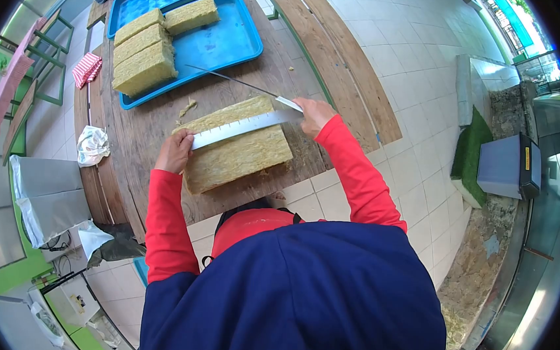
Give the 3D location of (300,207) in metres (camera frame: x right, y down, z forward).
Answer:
(0.128, 0.205, 1.246)

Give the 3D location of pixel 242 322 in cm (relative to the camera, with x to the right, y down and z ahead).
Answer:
(-3.8, 15.7, 16.9)

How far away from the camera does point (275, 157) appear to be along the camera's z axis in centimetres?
40.9

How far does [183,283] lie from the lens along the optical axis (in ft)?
0.842

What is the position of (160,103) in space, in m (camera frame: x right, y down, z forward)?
(-0.317, -0.194, 0.448)

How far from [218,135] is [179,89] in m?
0.225

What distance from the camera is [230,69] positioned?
1.534 ft

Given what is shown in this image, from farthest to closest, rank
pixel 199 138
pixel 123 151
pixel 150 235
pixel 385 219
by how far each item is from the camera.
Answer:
1. pixel 123 151
2. pixel 199 138
3. pixel 385 219
4. pixel 150 235

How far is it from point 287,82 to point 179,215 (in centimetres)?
40.3

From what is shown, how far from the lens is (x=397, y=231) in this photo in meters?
0.281

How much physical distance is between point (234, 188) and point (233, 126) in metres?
0.154

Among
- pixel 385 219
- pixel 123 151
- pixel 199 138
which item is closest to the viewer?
pixel 385 219

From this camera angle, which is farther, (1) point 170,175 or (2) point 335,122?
(2) point 335,122

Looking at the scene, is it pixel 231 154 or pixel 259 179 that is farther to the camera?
pixel 259 179

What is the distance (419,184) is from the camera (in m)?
1.372

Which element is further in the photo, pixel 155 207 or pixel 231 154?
pixel 231 154

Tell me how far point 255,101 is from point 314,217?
0.984 metres

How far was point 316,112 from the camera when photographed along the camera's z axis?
348 millimetres

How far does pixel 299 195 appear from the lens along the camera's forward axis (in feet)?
4.081

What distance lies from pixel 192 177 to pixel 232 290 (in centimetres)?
24.9

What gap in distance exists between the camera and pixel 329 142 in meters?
0.333

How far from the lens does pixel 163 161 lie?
29.3 centimetres

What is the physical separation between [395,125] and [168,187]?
37.83 inches
